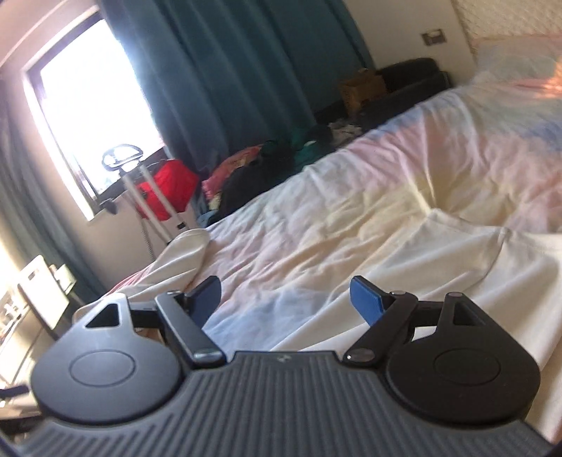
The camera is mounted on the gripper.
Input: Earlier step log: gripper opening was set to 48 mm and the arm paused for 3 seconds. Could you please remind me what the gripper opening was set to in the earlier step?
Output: The gripper opening was set to 48 mm.
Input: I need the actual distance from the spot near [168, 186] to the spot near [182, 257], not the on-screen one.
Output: It's about 2.8 feet.
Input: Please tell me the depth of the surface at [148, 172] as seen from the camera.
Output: Roughly 3.9 feet.
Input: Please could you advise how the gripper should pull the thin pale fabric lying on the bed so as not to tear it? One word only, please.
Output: Gently
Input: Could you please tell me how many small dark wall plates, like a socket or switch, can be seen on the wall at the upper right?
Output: There is one small dark wall plate on the wall at the upper right.
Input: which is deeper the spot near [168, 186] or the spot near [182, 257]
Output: The spot near [168, 186], it's more distant.
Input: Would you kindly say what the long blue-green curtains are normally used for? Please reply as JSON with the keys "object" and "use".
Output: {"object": "curtains", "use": "covering a window to block light and give privacy"}
